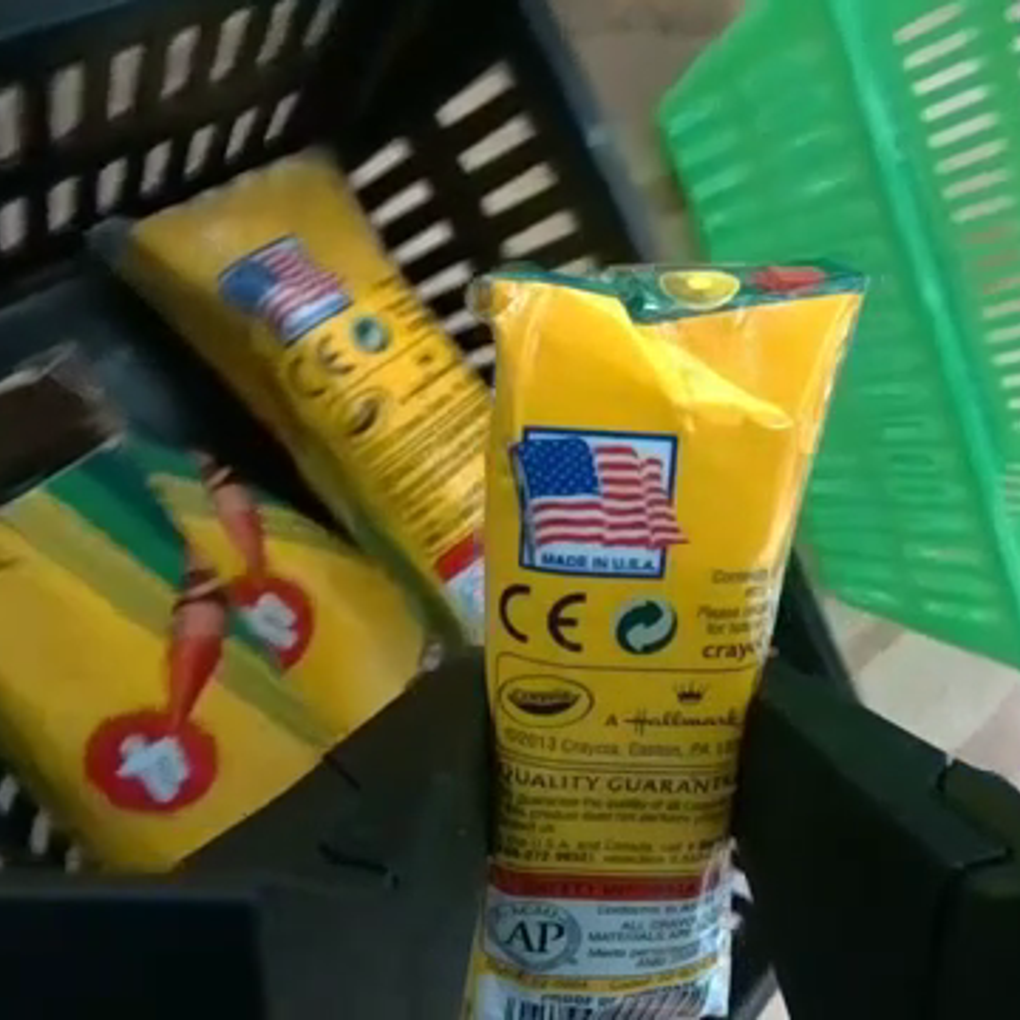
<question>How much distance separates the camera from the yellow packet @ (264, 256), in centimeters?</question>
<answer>about 12.6 centimeters</answer>
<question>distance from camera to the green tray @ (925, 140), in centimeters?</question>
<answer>about 24.2 centimeters</answer>
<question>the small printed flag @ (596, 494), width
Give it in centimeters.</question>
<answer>about 1.2 centimeters</answer>
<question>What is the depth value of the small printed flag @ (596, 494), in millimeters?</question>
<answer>about 78 millimeters</answer>
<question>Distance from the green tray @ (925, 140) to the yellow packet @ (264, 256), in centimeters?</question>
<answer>about 19.4 centimeters</answer>
